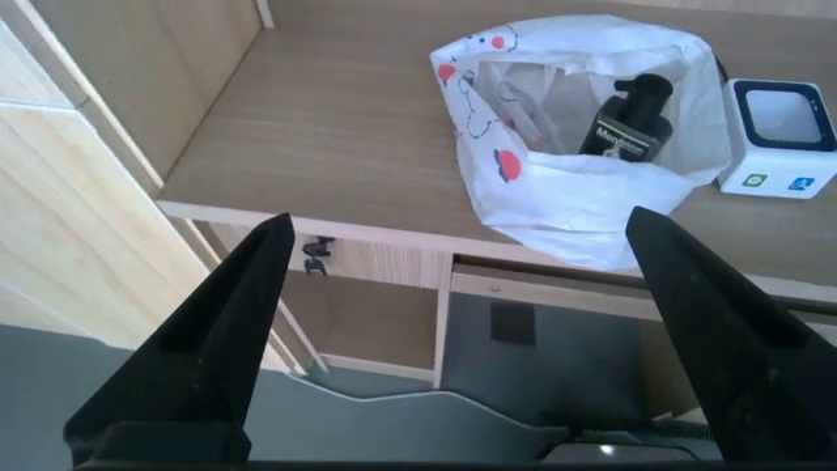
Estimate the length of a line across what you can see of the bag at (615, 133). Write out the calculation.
Physical size ~ 27.4 cm
Edges: (462, 172), (722, 107)
Apparent size = sqrt((722 - 462)**2 + (172 - 107)**2) = 268 px
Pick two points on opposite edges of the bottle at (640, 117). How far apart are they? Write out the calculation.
Physical size ~ 6.0 cm
Edges: (599, 111), (669, 122)
Apparent size = sqrt((669 - 599)**2 + (122 - 111)**2) = 71 px
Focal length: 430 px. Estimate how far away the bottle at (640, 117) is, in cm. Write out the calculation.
Depth = focal length * physical size / apparent size = 430 * 6.0 / 71 = 36.3 cm
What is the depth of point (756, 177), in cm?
43.8
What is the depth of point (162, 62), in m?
0.437
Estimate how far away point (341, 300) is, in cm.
103.5
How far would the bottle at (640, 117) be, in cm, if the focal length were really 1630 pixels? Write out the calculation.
Depth = focal length * physical size / apparent size = 1630 * 6.0 / 71 = 137.7 cm
